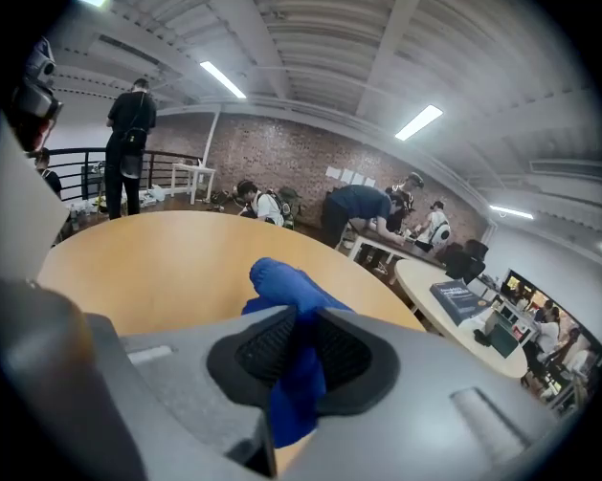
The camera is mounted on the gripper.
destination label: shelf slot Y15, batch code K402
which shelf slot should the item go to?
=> it should go to shelf slot Y15.
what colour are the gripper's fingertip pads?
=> black
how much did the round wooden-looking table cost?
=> can't tell from the photo
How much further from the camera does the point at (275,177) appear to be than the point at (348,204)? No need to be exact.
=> 198 cm.
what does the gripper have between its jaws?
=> it's holding a crumpled piece of soft, fabric-like material.
